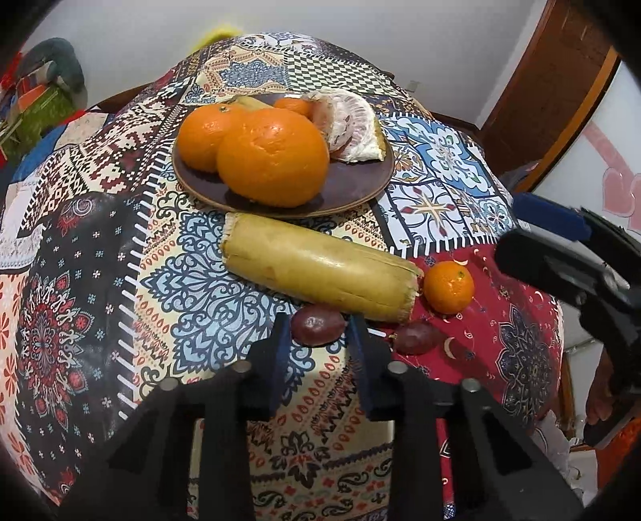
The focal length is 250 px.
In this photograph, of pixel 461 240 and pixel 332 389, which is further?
pixel 461 240

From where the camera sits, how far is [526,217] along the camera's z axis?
112mm

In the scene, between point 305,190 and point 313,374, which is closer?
point 313,374

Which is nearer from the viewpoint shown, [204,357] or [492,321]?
[204,357]

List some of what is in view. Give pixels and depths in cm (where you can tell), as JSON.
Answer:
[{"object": "brown plate", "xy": [351, 191], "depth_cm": 17.7}, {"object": "wooden door", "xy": [552, 89]}, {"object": "mandarin", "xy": [447, 285], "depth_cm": 13.2}]

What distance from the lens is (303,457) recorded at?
8.4cm

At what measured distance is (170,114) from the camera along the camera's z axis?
0.730 ft

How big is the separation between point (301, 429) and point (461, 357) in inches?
4.01

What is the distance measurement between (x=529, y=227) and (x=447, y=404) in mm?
367

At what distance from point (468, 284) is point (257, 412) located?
132 mm

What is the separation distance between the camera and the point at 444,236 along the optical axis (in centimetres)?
17.8

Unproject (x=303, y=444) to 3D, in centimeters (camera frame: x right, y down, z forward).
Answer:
(-0.8, 8.4, 8.9)

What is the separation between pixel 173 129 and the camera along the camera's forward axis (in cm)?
20.8

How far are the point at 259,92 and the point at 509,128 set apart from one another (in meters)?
2.09

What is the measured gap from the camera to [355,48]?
1056 millimetres

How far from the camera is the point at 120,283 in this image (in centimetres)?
11.2

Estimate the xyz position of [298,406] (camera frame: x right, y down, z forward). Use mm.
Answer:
(-10, 68, 99)

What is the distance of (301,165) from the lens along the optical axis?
0.12 m
